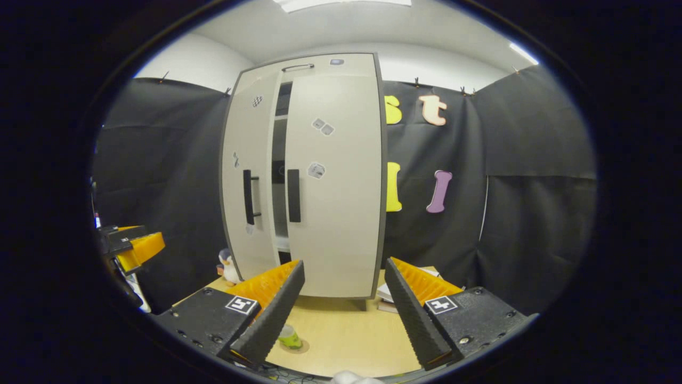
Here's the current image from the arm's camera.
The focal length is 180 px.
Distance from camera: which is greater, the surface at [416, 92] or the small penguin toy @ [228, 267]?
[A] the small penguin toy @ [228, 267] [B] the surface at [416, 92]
B
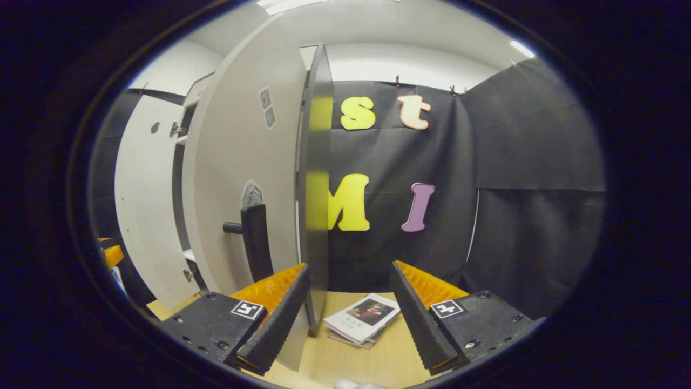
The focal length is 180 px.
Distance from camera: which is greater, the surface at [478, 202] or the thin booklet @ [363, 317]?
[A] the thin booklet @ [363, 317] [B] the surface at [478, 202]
B
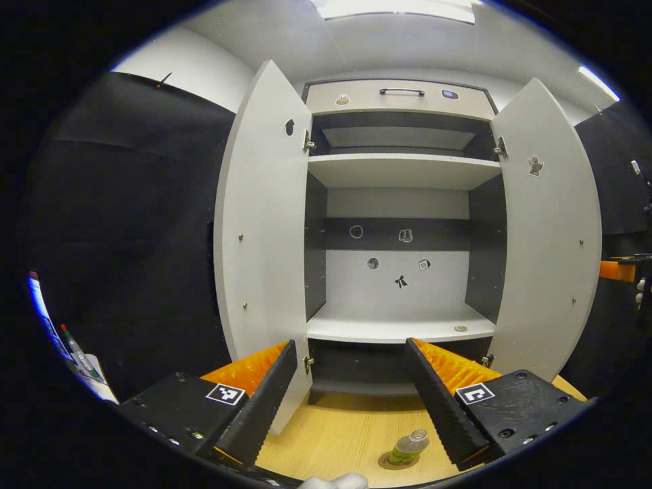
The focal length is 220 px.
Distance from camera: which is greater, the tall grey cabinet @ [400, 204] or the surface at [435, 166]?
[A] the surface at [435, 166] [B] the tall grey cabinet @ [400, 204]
B
